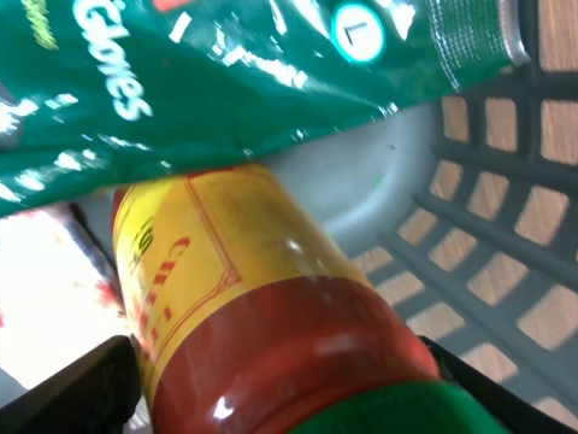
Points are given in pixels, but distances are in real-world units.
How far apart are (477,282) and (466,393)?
10.0 cm

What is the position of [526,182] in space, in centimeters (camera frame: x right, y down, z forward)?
(9.0, -1.3, 15.0)

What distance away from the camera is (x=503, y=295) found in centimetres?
14.7

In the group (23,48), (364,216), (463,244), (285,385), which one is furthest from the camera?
(364,216)

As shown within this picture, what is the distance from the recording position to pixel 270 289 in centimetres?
7.2

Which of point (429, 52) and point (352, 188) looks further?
point (352, 188)

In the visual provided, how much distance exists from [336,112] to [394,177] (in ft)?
0.317

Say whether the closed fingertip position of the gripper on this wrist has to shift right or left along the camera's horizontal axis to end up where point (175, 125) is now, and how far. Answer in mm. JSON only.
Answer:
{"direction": "left", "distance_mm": 23}

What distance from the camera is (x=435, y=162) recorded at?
0.188m

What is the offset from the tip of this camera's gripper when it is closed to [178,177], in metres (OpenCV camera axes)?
(-0.024, -0.044, 0.008)

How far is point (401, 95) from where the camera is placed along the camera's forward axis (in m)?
0.110

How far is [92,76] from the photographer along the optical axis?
0.088m

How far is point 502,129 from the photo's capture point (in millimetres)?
153

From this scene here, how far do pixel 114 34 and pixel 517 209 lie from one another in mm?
150

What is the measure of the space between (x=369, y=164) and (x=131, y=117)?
122 mm

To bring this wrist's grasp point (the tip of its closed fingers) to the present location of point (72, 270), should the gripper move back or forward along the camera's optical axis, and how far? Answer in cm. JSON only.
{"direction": "forward", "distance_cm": 5.9}

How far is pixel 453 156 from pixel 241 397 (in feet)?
0.510

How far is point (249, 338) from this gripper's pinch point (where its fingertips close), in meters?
0.032

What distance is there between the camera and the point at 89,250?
16.5cm

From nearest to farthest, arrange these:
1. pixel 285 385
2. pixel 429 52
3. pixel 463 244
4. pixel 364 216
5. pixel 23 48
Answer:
pixel 285 385 < pixel 23 48 < pixel 429 52 < pixel 463 244 < pixel 364 216

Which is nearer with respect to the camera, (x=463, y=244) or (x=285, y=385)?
(x=285, y=385)

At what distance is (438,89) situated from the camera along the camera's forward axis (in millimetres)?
113

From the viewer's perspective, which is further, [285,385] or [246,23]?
[246,23]

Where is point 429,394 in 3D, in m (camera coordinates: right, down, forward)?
(0.022, 0.028, 0.061)

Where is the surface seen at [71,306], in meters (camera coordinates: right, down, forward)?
(-0.086, 0.035, 0.149)

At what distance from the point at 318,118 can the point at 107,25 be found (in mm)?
55

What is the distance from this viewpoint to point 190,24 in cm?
9.2
